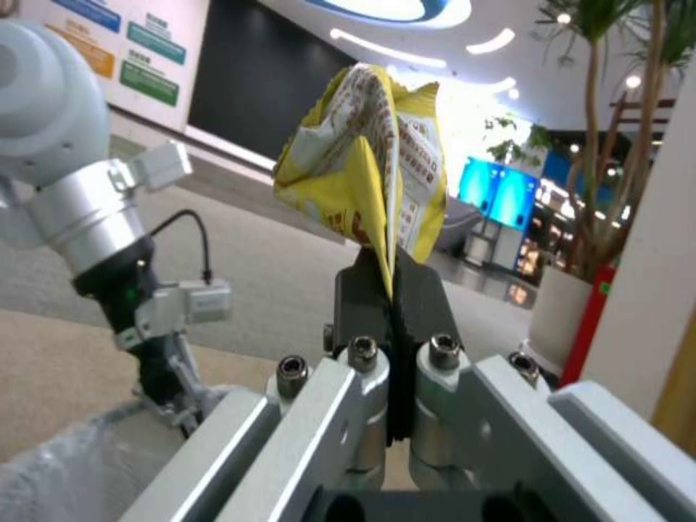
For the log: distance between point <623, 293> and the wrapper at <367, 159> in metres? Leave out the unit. 1.93
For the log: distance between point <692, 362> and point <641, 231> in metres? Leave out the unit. 0.89
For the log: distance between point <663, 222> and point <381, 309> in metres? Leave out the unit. 1.94
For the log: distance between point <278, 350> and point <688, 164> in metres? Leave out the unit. 1.75
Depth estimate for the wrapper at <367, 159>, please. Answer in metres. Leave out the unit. 0.11
